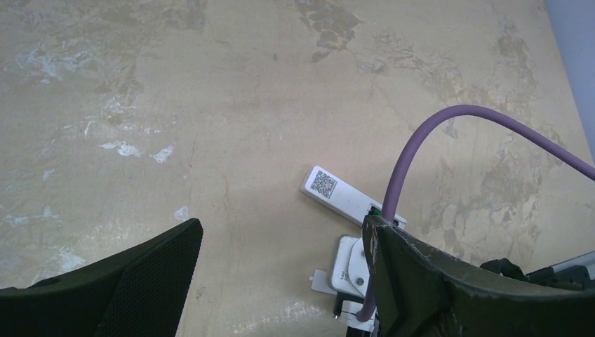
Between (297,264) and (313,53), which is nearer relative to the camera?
(297,264)

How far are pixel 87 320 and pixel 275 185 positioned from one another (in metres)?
0.307

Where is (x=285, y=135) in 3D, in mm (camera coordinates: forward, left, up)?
(388, 21, 45)

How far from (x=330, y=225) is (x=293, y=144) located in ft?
0.374

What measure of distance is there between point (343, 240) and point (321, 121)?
0.222 m

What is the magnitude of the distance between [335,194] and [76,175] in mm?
281

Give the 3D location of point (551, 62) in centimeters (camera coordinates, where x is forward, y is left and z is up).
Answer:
(61.2, -51.1, 22.4)

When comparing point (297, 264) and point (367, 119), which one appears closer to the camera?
point (297, 264)

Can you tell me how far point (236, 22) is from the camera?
39.4 centimetres

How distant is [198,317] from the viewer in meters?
0.318

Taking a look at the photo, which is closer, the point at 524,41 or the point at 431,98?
the point at 431,98

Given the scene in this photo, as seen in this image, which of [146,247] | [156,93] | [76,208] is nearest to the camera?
[146,247]

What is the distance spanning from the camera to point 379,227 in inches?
4.95

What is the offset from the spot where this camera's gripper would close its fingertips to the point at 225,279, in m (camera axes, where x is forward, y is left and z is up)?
(0.185, 0.077, -0.095)

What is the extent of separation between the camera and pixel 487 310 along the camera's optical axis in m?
0.056

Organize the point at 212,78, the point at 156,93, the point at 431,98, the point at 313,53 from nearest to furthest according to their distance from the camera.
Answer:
the point at 156,93, the point at 212,78, the point at 313,53, the point at 431,98

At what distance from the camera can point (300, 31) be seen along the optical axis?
0.424m

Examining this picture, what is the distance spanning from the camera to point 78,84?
0.320m

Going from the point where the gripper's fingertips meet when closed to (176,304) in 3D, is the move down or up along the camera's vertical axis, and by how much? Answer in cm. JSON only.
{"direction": "down", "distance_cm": 2.6}

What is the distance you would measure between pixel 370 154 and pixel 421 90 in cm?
15.1

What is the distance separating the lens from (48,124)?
0.304 metres

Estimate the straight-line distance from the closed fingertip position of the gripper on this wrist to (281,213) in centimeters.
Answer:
22.2

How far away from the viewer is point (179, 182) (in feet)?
1.100

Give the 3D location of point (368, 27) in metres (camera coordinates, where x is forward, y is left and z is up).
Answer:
(0.467, -0.104, 0.224)

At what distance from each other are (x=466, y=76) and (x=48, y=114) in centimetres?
59.7

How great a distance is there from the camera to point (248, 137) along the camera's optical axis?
1.217ft

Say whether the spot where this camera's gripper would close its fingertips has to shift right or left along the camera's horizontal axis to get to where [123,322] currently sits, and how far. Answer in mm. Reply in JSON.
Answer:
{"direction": "left", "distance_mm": 39}
